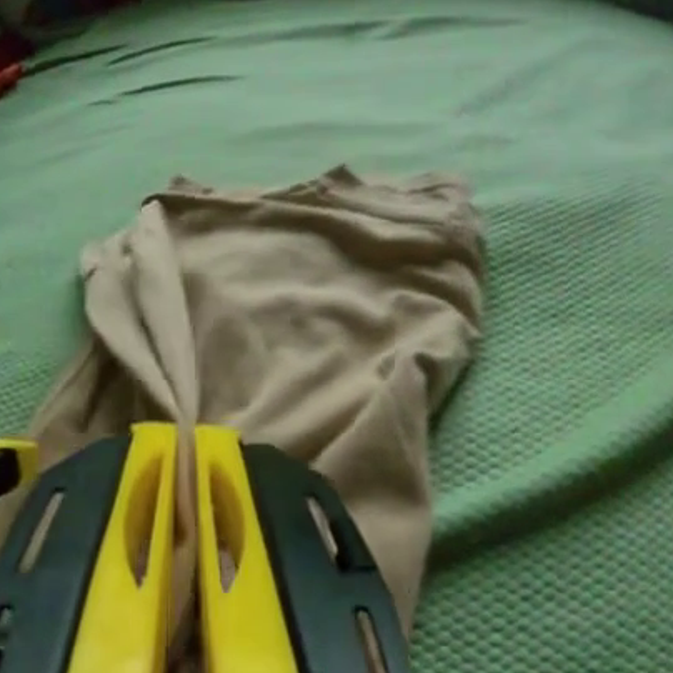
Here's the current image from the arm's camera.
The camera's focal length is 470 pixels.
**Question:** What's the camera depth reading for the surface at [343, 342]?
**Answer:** 27.4cm

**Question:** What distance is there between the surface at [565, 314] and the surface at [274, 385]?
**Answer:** 20.6cm

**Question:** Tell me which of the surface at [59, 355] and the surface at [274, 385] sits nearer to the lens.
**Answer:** The surface at [274, 385]

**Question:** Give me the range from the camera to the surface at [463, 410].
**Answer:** 26.5cm

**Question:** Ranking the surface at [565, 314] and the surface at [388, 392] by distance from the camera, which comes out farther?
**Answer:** The surface at [565, 314]

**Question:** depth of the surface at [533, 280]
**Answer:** 32.5cm

